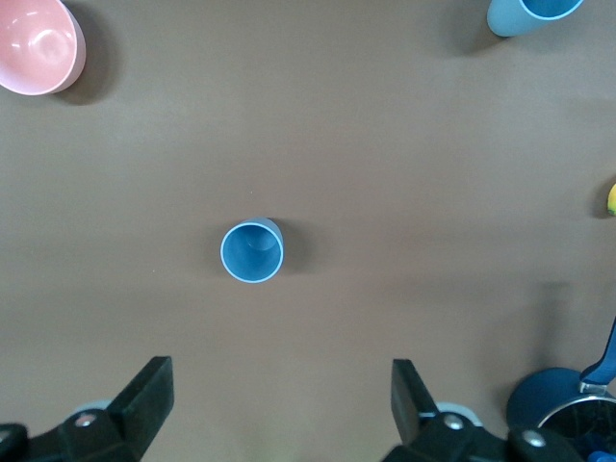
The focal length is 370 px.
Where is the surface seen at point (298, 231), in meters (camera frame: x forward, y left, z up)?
(0.568, 0.018, 0.002)

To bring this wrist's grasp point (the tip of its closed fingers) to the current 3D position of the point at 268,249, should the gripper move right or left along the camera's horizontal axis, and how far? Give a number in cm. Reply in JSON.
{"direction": "left", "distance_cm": 5.3}

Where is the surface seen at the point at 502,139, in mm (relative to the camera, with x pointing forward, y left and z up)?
(530, -276, 134)

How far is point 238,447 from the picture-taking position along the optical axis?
0.657 m

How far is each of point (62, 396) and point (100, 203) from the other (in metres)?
0.357

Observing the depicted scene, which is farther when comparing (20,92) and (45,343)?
(45,343)

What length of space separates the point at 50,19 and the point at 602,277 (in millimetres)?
881

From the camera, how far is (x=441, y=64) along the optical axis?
511mm

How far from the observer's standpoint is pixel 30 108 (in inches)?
21.24

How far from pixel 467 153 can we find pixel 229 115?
0.347 m

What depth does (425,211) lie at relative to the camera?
0.556 metres

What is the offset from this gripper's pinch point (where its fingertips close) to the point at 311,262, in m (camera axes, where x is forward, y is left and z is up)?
(0.414, -0.012, 0.014)

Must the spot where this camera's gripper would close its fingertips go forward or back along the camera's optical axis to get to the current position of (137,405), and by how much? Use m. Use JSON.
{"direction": "back", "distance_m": 0.046}

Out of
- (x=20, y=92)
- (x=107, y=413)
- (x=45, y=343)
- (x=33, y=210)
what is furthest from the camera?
(x=45, y=343)

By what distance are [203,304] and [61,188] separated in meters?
0.280

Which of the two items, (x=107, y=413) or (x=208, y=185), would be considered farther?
(x=208, y=185)

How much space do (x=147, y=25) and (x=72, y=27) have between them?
0.300 ft

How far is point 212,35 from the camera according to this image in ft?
1.677

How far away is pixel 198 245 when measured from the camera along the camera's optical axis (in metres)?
0.577

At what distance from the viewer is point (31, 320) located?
61.4cm

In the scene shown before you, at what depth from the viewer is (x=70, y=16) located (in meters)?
0.466

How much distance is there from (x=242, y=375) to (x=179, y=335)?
0.408 ft

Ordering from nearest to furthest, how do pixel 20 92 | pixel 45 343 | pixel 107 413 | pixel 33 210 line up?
pixel 107 413 → pixel 20 92 → pixel 33 210 → pixel 45 343

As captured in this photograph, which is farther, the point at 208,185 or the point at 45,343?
the point at 45,343

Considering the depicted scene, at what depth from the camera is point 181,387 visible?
633mm

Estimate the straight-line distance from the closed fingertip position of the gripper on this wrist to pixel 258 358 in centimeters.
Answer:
48.3

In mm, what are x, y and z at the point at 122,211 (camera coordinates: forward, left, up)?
(569, 288, 33)
